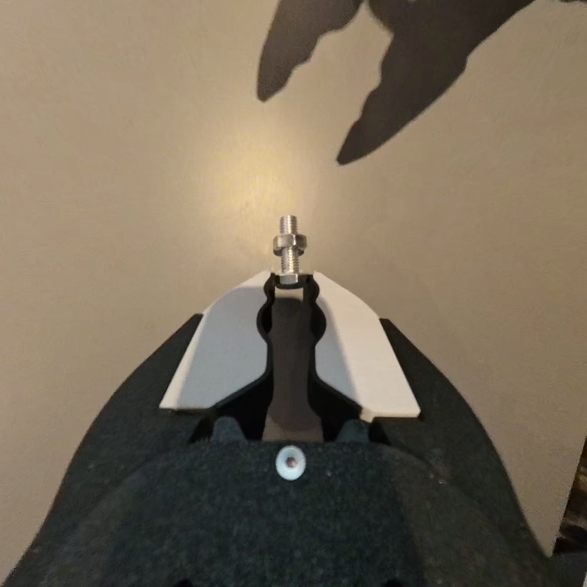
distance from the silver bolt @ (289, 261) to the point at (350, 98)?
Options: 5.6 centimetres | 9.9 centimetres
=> 9.9 centimetres
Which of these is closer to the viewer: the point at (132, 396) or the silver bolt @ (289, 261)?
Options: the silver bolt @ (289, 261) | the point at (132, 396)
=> the point at (132, 396)
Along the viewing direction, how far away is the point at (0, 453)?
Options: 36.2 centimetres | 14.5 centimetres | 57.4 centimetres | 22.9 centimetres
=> 14.5 centimetres
